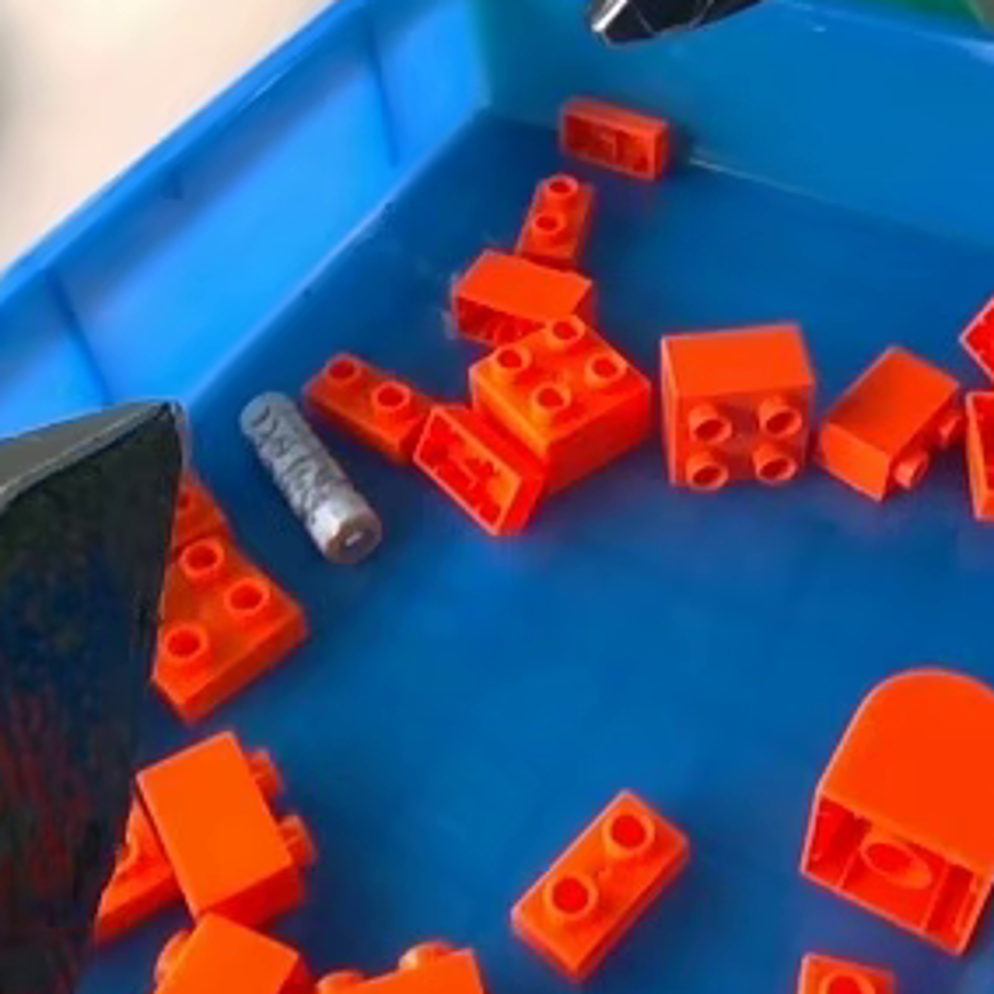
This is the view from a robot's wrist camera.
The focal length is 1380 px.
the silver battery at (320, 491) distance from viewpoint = 28.4cm
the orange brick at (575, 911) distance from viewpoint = 22.3cm
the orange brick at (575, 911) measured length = 2.9cm
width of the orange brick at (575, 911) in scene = 1.6cm
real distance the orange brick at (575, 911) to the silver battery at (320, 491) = 10.3cm
